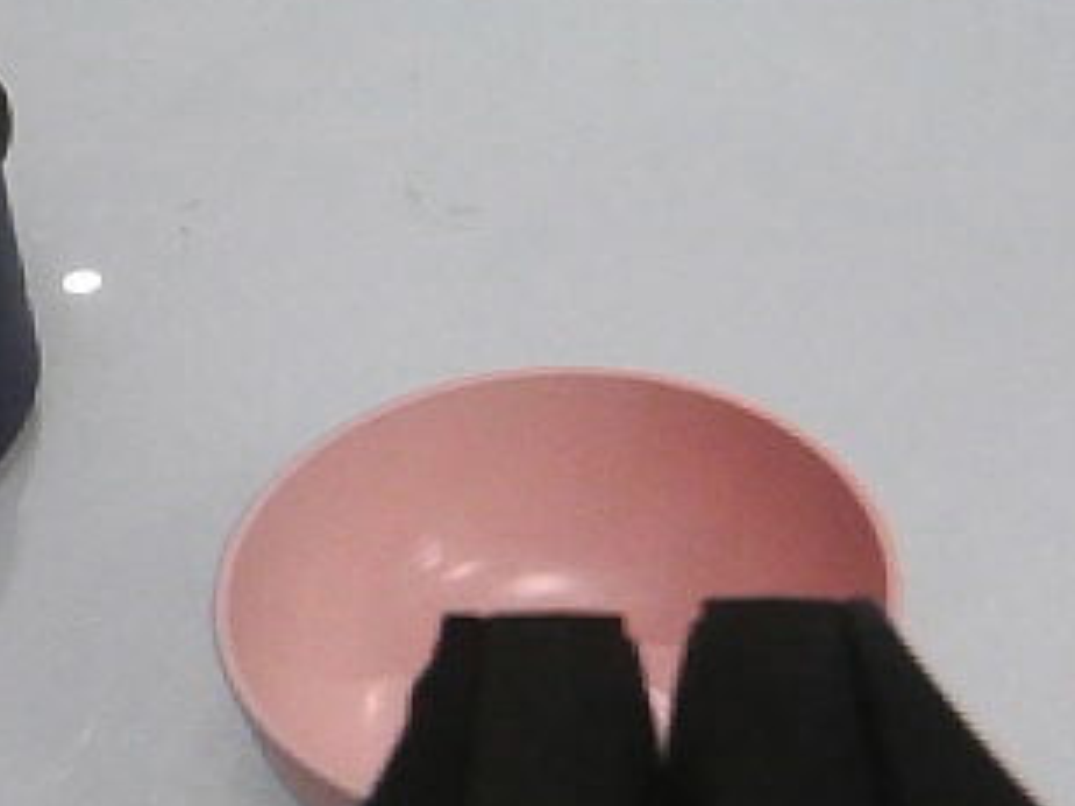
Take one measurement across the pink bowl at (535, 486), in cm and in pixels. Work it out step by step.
Physical size ~ 14.2 cm
Edges: (225, 668), (826, 453)
Size in the image = sqrt((826 - 225)**2 + (668 - 453)**2) = 638 px
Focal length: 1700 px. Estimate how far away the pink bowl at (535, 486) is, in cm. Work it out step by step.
Distance = focal length * physical size / size in the image = 1700 * 14.2 / 638 = 37.8 cm
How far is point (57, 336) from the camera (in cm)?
52.0
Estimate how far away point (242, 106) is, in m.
0.654
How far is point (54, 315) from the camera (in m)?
0.530
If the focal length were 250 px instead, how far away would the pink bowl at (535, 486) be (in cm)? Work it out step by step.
Distance = focal length * physical size / size in the image = 250 * 14.2 / 638 = 5.6 cm
